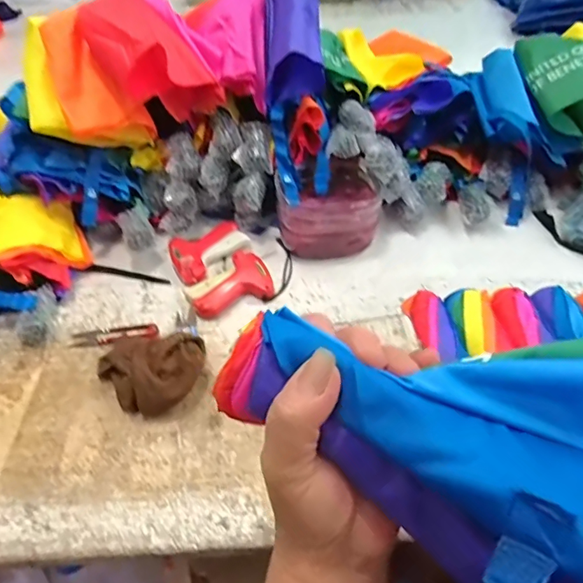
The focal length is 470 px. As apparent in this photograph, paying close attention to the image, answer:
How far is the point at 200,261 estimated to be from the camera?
71.6 centimetres

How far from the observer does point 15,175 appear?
2.342ft

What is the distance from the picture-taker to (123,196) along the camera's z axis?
0.739 meters

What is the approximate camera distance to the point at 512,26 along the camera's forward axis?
159.2cm

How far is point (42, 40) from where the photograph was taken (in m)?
0.663

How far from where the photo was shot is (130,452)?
0.522 m

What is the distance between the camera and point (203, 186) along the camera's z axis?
0.758 meters

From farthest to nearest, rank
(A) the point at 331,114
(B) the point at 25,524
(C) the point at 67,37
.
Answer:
(A) the point at 331,114 > (C) the point at 67,37 > (B) the point at 25,524

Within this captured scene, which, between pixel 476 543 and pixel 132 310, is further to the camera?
pixel 132 310

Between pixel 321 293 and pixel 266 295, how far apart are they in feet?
0.268

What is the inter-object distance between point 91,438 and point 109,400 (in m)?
0.050

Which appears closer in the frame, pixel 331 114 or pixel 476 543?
pixel 476 543

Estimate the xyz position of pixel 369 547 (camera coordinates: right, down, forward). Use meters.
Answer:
(0.036, 0.119, 0.219)

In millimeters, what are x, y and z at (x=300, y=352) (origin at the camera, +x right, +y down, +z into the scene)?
(4, 27, 210)

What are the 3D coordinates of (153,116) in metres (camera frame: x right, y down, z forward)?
(-0.213, -0.269, 0.723)

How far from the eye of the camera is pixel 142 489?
49.1 cm

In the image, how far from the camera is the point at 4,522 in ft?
1.556

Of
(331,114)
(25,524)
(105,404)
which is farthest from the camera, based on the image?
(331,114)

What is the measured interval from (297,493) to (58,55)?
0.702m

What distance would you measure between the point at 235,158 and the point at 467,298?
40.1cm

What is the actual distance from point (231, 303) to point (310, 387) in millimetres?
484

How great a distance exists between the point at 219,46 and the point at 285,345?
63.9 centimetres
